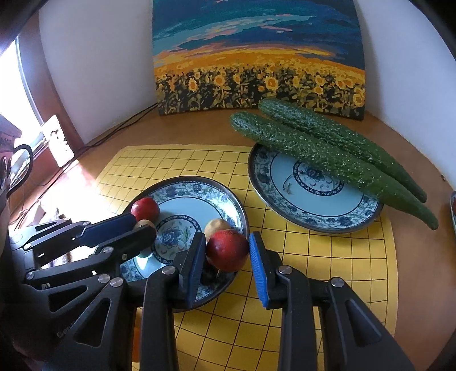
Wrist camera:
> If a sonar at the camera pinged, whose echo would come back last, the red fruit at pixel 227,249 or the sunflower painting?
the sunflower painting
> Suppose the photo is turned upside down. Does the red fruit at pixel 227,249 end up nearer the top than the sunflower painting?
yes
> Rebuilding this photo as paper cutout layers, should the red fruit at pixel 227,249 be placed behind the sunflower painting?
no
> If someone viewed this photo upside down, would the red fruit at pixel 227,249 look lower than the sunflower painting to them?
no
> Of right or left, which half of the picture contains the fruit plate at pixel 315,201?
right
